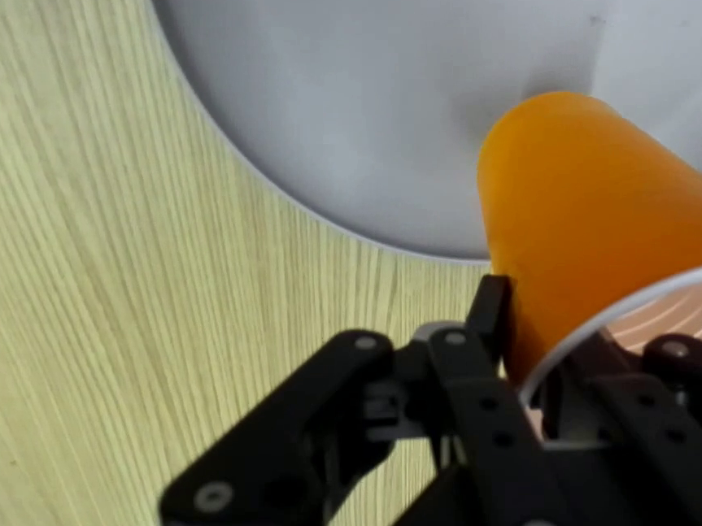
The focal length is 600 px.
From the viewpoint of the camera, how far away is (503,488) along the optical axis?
78mm

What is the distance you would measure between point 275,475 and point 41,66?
228mm

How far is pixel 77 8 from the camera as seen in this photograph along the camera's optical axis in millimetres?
240

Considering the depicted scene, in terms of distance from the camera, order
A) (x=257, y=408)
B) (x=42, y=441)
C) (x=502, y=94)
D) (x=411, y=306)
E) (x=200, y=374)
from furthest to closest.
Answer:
1. (x=42, y=441)
2. (x=200, y=374)
3. (x=411, y=306)
4. (x=502, y=94)
5. (x=257, y=408)

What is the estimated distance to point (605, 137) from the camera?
0.540ft

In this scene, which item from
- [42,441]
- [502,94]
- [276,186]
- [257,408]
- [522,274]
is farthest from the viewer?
[42,441]

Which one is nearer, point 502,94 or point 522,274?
point 522,274

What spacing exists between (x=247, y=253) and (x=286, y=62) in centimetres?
9.4

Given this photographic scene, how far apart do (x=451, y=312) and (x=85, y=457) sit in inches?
9.59

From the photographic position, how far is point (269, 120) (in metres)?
0.245

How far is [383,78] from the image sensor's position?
9.30 inches

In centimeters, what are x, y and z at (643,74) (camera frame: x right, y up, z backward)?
(11.5, 7.5, -22.7)

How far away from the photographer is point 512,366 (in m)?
0.134

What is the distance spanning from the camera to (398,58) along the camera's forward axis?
231 millimetres

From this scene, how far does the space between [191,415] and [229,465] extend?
0.270m

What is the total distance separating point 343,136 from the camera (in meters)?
0.250

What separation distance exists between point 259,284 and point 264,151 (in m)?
0.073

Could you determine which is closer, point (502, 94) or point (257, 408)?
point (257, 408)

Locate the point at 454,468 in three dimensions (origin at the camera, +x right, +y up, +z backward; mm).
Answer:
(16, -31, -90)

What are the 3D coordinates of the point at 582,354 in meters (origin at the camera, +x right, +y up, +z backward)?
(0.049, -0.019, -0.124)

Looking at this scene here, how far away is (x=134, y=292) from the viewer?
0.305 metres

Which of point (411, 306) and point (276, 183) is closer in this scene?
point (276, 183)

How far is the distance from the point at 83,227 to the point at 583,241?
0.239 m
